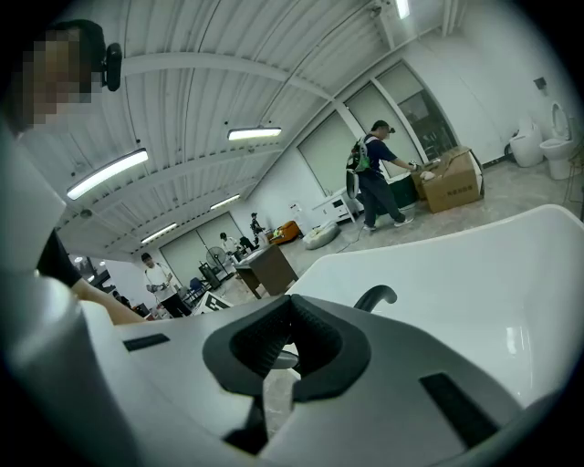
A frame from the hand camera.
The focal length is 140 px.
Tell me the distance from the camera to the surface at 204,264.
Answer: About 4.26 m
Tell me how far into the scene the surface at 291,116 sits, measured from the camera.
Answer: About 2.60 m
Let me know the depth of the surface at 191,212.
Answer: About 3.95 m
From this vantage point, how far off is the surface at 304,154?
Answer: About 3.60 m
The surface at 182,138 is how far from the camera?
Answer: About 1.54 m
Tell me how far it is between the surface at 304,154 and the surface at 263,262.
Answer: About 3.27 m
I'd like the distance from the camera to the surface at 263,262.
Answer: About 1.60 m
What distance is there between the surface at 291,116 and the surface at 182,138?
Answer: About 2.26 m
